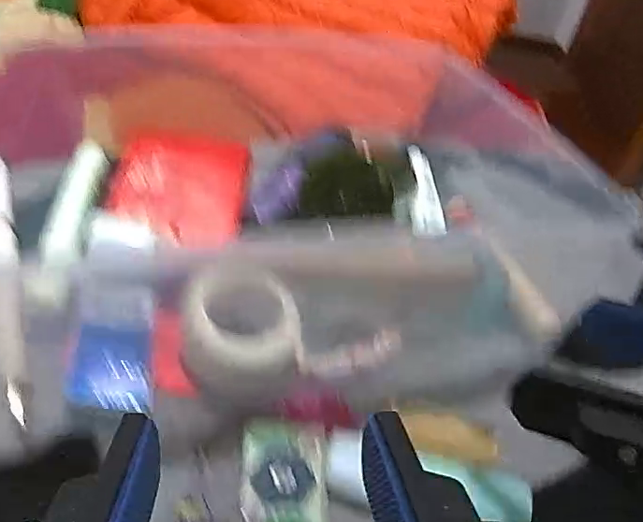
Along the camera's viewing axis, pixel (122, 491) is 87 millimetres out.
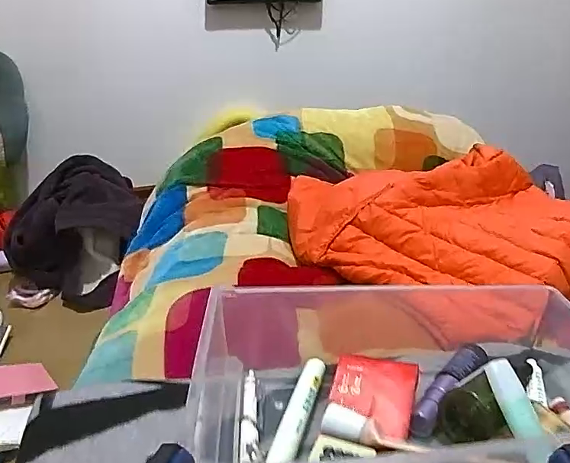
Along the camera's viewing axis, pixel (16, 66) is 1564 millimetres out.
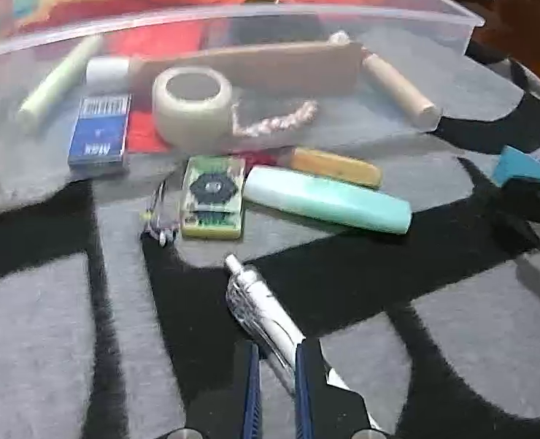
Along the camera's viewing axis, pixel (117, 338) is 146 millimetres out.
